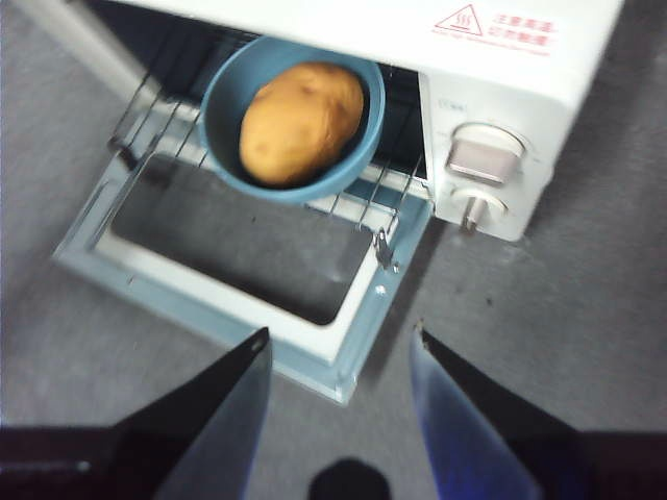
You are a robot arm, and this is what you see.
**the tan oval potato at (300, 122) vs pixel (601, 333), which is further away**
Pixel (601, 333) is the farther one.

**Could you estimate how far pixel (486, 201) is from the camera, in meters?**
I'd estimate 0.293 meters.

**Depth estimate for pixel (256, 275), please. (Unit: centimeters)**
41.3 centimeters from the camera.

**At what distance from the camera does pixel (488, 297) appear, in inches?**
It's roughly 14.4 inches from the lens.

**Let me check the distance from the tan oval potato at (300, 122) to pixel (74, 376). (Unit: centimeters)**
About 31.9 centimeters.

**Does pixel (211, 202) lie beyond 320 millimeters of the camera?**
yes

